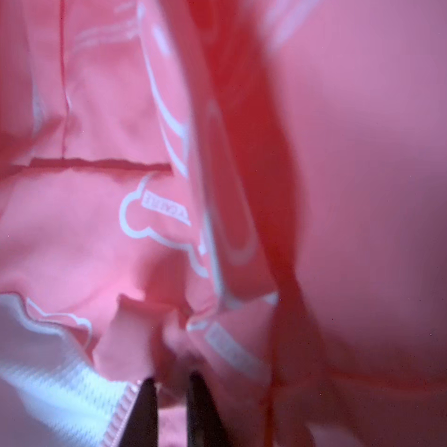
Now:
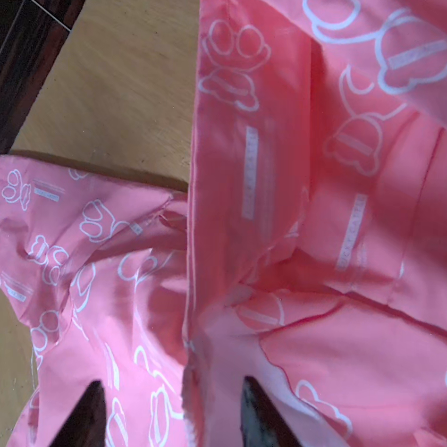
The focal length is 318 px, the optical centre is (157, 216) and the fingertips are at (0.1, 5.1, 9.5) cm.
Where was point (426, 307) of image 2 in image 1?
[94, 138]
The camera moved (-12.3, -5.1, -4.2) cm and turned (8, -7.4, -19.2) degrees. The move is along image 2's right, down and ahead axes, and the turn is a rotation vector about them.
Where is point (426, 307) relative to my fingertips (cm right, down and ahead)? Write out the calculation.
Same point in image 1: (94, 138)
Lens distortion: small
With the camera's turn undone = (94, 138) rotated by (-8, 7.4, 19.2) degrees = (157, 175)
Parallax in x = 157 - 426 = -269 px
Pixels from centre = 157 - 157 = 0 px
Depth = (focal length * move right - pixels from centre * move ahead) / parallax = (318 * (-12.3) - 0 * (-4.2)) / (-269) = (-3911.4 - 0) / (-269) = -3911.4 / (-269) = 14.5 cm
Right of the camera ~ 12.3 cm
Down from the camera ~ 3.9 cm
Offset = (right, down, depth) - fingertips = (12.3, 3.9, 14.5) - (0.1, 5.1, 9.5) = (12.2, -1.2, 5.0) cm
Between the fingers? no
